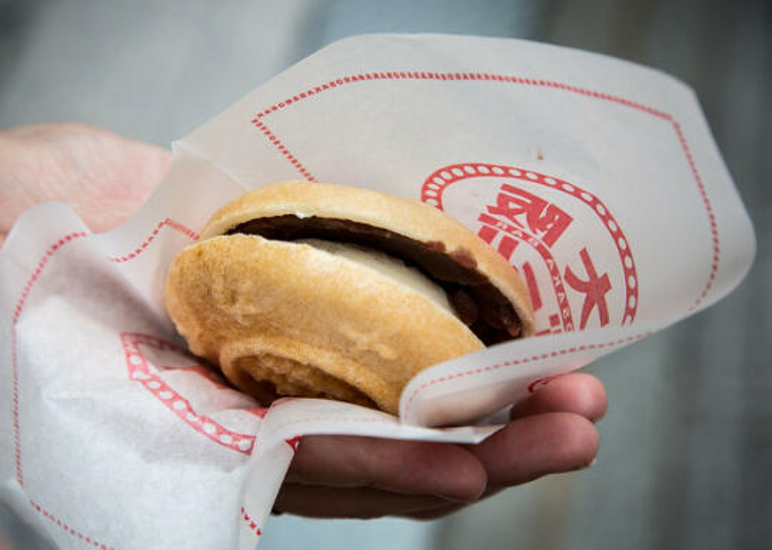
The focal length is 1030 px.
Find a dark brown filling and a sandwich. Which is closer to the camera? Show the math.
Dark brown filling: at (416, 255), depth: about 25.2 cm
Sandwich: at (339, 293), depth: about 22.8 cm
Comparison: 22.8 < 25.2
Closer to the camera: sandwich
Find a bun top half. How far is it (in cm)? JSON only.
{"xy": [388, 236], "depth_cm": 24.3}
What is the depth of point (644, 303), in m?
0.262
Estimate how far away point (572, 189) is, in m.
0.262
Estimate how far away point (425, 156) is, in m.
0.273
